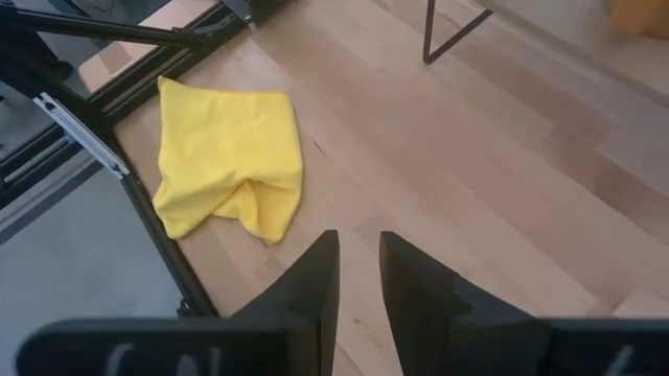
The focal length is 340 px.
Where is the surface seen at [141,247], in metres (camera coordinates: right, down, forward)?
(-0.280, 0.087, 0.486)

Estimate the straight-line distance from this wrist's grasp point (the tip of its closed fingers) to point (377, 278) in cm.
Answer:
29.8

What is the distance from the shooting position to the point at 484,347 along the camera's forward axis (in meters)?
0.051

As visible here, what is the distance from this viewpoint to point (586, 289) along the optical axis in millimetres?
347

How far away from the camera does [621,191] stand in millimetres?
378

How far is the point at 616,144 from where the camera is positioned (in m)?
0.399

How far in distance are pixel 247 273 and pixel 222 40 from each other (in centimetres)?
41.2

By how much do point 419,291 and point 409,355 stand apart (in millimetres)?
19

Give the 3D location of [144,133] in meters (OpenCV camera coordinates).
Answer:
(-0.311, -0.089, 0.550)

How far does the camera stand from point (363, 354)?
0.363m

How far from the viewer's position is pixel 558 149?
1.344ft

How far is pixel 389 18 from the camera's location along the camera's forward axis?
0.544 metres

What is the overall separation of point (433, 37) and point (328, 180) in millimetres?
280

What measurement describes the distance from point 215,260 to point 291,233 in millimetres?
107

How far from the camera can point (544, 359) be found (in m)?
0.039

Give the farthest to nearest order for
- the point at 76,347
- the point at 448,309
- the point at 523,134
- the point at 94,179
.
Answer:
the point at 94,179 → the point at 523,134 → the point at 448,309 → the point at 76,347

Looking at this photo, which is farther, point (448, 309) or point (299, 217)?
point (299, 217)

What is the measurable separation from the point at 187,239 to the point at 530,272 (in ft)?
1.402

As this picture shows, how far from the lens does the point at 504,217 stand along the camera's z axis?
391 mm

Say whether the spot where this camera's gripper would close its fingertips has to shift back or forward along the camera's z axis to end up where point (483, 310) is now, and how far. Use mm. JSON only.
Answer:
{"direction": "back", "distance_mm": 50}

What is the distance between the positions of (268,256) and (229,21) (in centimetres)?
42.0

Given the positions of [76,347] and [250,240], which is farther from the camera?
[250,240]

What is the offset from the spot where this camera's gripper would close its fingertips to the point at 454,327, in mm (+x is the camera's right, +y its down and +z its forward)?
(11, 7, -49)

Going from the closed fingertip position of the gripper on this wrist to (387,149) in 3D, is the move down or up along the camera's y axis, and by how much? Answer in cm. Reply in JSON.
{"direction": "up", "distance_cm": 6.9}

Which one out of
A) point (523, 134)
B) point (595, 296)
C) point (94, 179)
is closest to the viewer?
point (595, 296)

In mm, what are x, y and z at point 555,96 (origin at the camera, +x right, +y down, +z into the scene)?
(291, -119, 438)

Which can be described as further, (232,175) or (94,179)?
(94,179)
